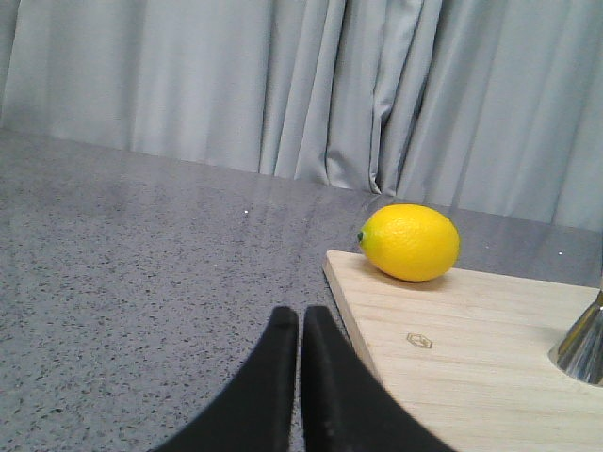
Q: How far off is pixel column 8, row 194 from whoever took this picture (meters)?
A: I'd say 0.454 meters.
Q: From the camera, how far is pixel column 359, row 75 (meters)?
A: Its depth is about 0.696 meters.
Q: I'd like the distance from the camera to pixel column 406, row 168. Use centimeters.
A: I'd estimate 76.9 centimeters.
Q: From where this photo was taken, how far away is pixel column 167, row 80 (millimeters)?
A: It's 702 millimeters away.
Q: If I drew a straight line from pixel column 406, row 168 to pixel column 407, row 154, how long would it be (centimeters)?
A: roughly 2.2 centimeters
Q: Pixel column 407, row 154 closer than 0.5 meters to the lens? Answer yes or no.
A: No.
